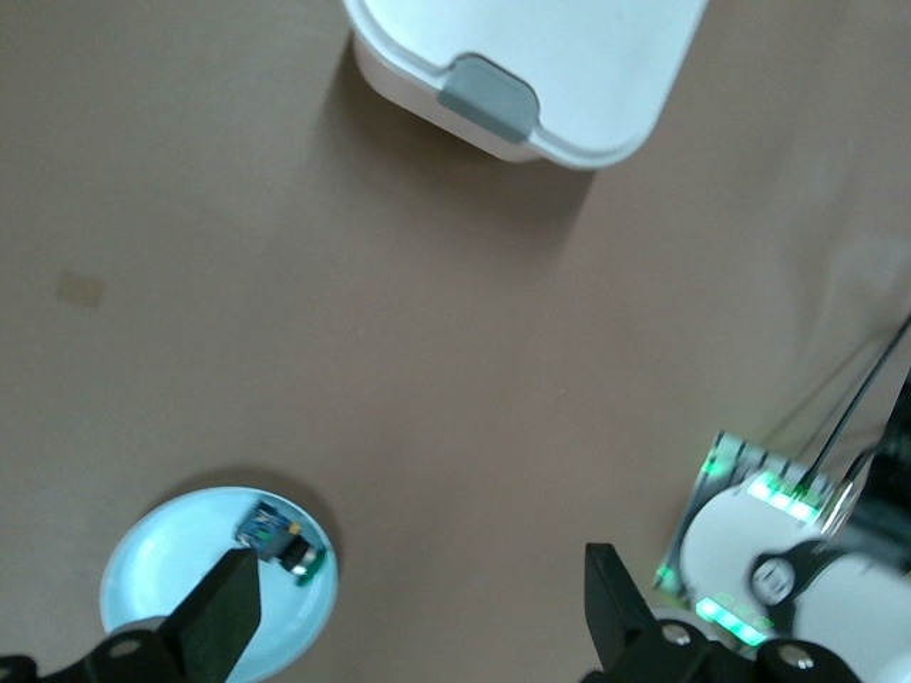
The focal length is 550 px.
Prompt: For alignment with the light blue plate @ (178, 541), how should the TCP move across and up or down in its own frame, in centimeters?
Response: Left: 23.2 centimeters / down: 13.0 centimeters

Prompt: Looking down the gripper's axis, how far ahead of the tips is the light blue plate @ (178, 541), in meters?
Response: 0.295 meters

